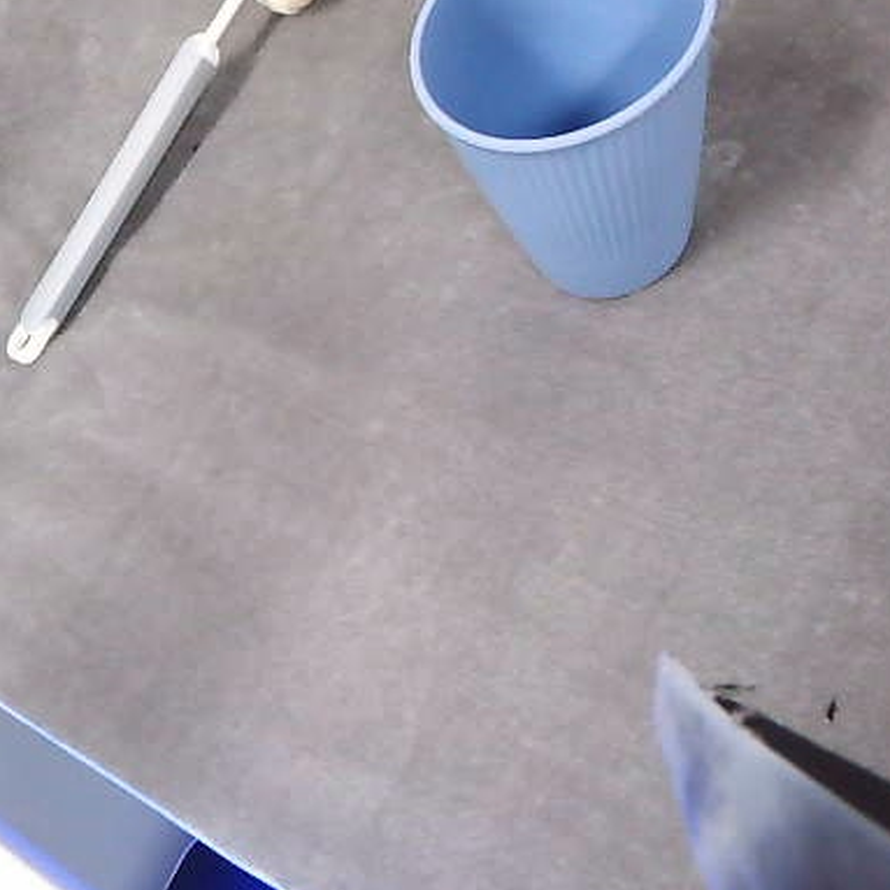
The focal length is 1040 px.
side offset from the gripper to the cup brush @ (140, 166) - 3.0 inches left.
sensor-to-cup brush @ (140, 166) distance - 18.7 inches.
